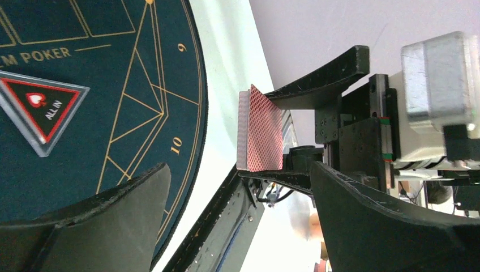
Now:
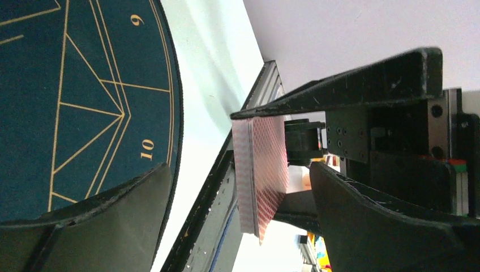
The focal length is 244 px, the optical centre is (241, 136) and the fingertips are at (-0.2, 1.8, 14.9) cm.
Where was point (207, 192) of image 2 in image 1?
[218, 202]
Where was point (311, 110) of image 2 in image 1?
[296, 94]
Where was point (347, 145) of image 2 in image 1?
[326, 131]
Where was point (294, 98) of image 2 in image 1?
[284, 87]
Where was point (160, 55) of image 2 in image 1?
[195, 76]
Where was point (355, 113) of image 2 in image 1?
[332, 106]
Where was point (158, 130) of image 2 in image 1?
[186, 132]
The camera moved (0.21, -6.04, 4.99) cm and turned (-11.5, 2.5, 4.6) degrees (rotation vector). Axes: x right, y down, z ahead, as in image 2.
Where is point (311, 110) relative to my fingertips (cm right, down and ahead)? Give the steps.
Same point in image 1: (296, 94)
Lens distortion: small
With the camera's turn undone = (296, 94) rotated by (11.5, -2.5, -4.6) degrees = (282, 38)
Parallax in y = 38 - 110 = -72 px
Pixels from centre = 38 - 136 = -98 px
Depth = (focal length * move down - pixels from centre * move ahead) / parallax = (244 * (-6.04) - (-98) * 4.99) / (-72) = (-1473.76 - (-489.02)) / (-72) = -984.74 / (-72) = 13.7 cm
Right of the camera = (x - centre x) * depth / focal length = (311 - 241) * 13.7 / 244 = 3.9 cm
Down from the camera = (y - centre y) * depth / focal length = (110 - 136) * 13.7 / 244 = -1.5 cm
Offset = (right, down, depth) - fingertips = (3.9, -1.5, 13.7) - (-0.2, 1.8, 14.9) = (4.1, -3.3, -1.2) cm
Between the fingers? no
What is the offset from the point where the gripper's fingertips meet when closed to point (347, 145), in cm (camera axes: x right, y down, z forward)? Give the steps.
Same point in image 1: (326, 131)
Lens distortion: small
With the camera's turn undone = (326, 131) rotated by (11.5, -2.5, -4.6) degrees = (314, 75)
Parallax in y = 75 - 145 = -70 px
Pixels from centre = 75 - 136 = -61 px
Depth = (focal length * move down - pixels from centre * move ahead) / parallax = (244 * (-6.04) - (-61) * 4.99) / (-70) = (-1473.76 - (-304.39)) / (-70) = -1169.37 / (-70) = 16.7 cm
Right of the camera = (x - centre x) * depth / focal length = (347 - 241) * 16.7 / 244 = 7.3 cm
Down from the camera = (y - centre y) * depth / focal length = (145 - 136) * 16.7 / 244 = 0.6 cm
Offset = (right, down, depth) - fingertips = (7.3, 0.6, 16.7) - (-0.2, 1.8, 14.9) = (7.5, -1.2, 1.8) cm
Between the fingers? no
